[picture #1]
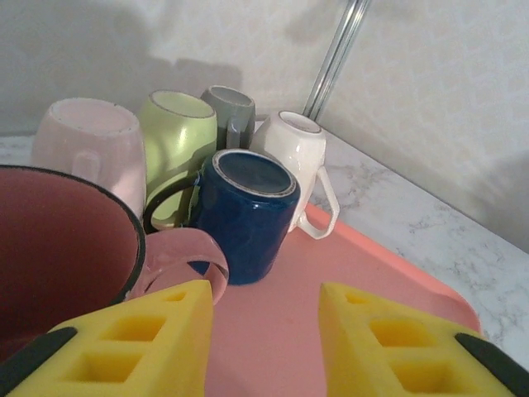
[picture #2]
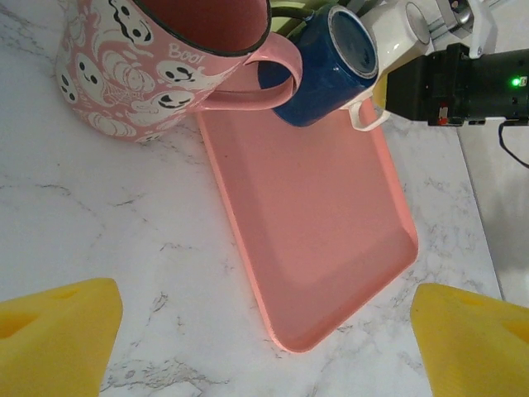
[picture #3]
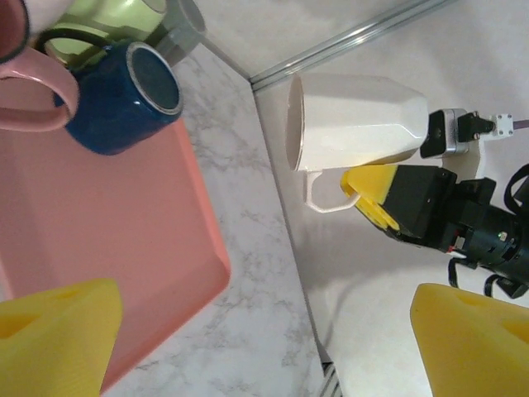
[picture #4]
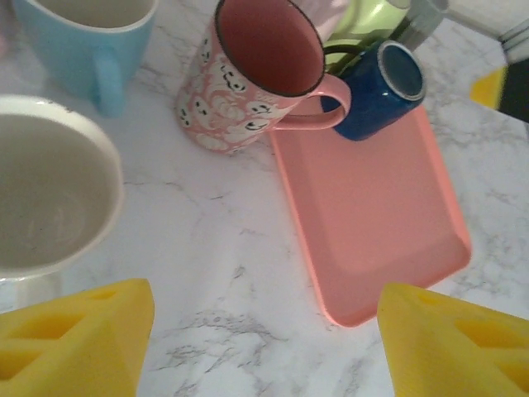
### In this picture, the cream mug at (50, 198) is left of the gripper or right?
left

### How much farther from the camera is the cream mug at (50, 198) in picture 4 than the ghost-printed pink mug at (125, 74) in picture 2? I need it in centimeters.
8.0 centimeters

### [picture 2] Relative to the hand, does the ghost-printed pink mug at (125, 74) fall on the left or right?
left

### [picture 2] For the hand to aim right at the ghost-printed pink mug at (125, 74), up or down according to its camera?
up

